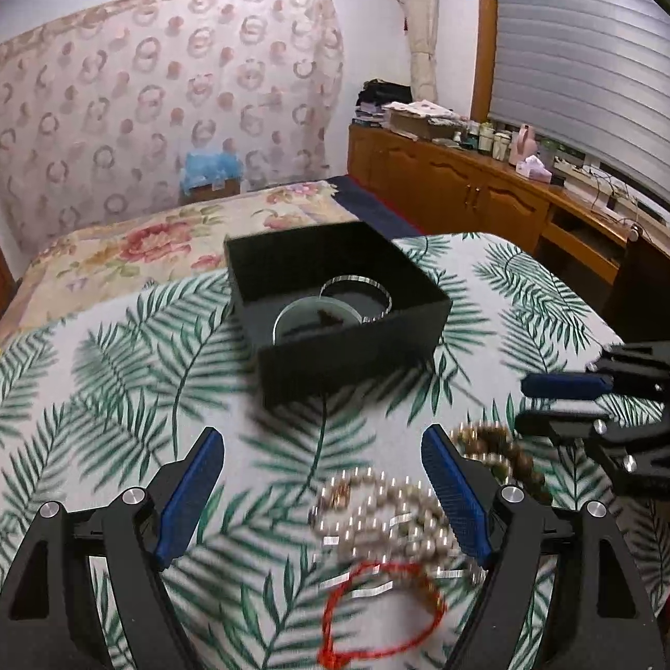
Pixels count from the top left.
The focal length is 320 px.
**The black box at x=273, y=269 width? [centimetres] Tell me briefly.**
Width-wise, the black box at x=273, y=269 comes in at 14.6 cm.

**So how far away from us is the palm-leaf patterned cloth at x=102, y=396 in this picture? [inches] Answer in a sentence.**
From where the picture was taken, the palm-leaf patterned cloth at x=102, y=396 is about 7.7 in away.

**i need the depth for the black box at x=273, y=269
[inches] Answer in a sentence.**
The distance between the lens and the black box at x=273, y=269 is 10.4 in.

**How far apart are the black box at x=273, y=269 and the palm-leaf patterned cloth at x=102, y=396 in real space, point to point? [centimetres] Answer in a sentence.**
The palm-leaf patterned cloth at x=102, y=396 lies at a distance from the black box at x=273, y=269 of about 17.3 cm.

